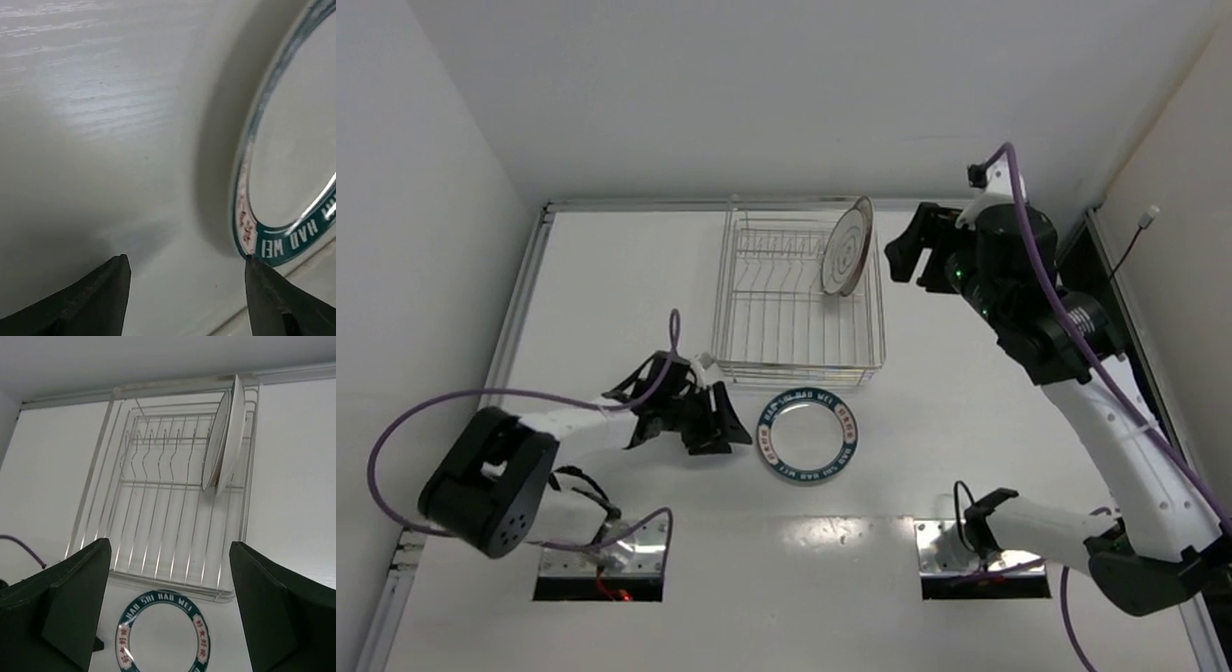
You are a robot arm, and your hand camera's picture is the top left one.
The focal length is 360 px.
1. How far ahead of the fingertips is the teal-rimmed plate @ x=318, y=127, measured along the gripper's pointing direction? In centimetres, please.
9.6 cm or so.
2. How far does the teal-rimmed plate @ x=318, y=127 sit to either side of the jaws? In centimetres, please.
From here, 7.6 cm to the right.
